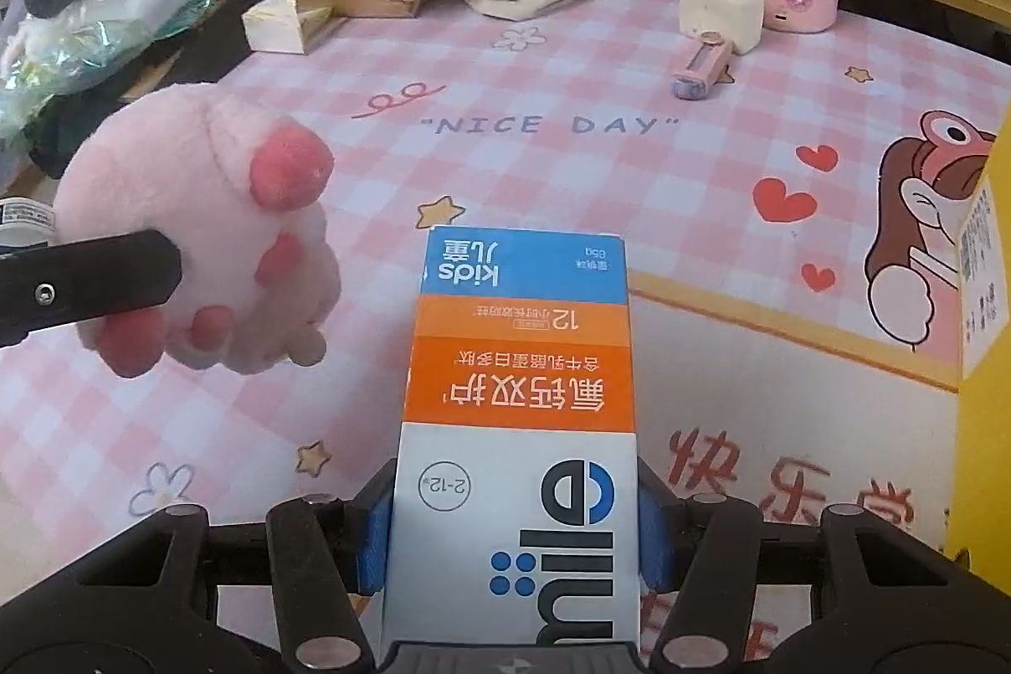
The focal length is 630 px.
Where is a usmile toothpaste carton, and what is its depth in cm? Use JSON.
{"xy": [515, 503], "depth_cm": 11.8}
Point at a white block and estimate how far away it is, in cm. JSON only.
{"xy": [724, 8], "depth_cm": 37.0}
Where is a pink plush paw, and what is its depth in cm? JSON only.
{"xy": [291, 167], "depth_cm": 14.8}
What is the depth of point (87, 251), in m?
0.114
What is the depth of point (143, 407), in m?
0.282
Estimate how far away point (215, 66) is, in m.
0.496
